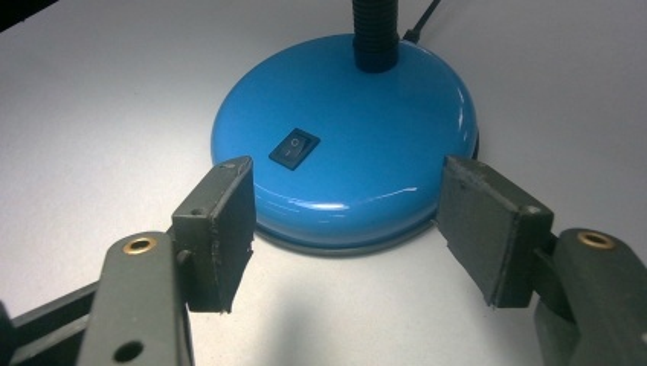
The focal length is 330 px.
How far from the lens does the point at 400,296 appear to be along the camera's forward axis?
0.137 metres

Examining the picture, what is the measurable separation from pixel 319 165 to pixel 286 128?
2.9 cm

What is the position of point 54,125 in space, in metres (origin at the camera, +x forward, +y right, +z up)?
(0.235, -0.192, 0.041)

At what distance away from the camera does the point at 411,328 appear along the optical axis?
0.424ft

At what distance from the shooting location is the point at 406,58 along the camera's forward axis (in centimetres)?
18.2

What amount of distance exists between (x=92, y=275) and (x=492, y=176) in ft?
0.598

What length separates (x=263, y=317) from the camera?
0.140 metres

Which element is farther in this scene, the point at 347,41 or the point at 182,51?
the point at 182,51

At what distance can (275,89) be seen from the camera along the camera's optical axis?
183 mm

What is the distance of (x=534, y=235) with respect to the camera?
7.1 cm

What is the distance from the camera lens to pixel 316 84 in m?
0.180

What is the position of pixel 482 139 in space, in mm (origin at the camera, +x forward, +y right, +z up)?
(175, 84, 23)

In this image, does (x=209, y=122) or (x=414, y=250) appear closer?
(x=414, y=250)

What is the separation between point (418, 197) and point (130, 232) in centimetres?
14.7

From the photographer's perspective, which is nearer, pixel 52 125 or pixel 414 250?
pixel 414 250

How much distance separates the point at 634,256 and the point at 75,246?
0.221m

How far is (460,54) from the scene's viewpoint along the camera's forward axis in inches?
8.45

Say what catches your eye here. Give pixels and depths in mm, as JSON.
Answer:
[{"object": "black rocker switch", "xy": [295, 147], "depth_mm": 157}]
